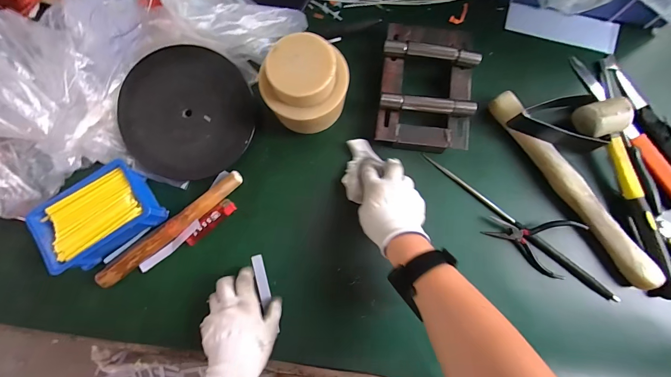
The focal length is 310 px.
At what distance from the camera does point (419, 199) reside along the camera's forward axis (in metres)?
0.429

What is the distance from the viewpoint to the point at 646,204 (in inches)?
17.31

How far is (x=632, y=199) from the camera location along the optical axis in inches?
17.65

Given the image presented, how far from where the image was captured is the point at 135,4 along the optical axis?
1.698 feet

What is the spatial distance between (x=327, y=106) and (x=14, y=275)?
52.3 cm

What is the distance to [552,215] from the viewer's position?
47.4cm

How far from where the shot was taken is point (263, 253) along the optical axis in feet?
1.571

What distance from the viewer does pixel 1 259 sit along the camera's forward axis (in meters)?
0.466

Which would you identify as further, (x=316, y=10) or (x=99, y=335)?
(x=316, y=10)

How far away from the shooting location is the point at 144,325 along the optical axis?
1.465 ft

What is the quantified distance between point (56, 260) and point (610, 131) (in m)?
0.780

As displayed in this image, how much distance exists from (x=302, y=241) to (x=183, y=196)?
19.3cm

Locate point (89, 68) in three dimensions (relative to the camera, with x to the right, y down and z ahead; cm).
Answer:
(-36.6, -17.9, 46.6)

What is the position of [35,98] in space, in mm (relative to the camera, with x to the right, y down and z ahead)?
(-343, -103, 358)

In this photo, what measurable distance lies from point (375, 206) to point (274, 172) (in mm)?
188

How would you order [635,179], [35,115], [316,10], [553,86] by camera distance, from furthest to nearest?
[316,10], [553,86], [635,179], [35,115]

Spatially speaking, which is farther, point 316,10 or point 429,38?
point 316,10

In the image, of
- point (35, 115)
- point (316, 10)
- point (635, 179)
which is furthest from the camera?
point (316, 10)

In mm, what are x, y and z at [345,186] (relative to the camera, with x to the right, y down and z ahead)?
(15, -3, 456)

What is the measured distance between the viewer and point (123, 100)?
1.564 feet

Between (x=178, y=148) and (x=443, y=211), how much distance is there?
41.3cm

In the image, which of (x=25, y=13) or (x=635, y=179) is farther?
(x=25, y=13)

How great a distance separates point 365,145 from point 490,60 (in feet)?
0.841
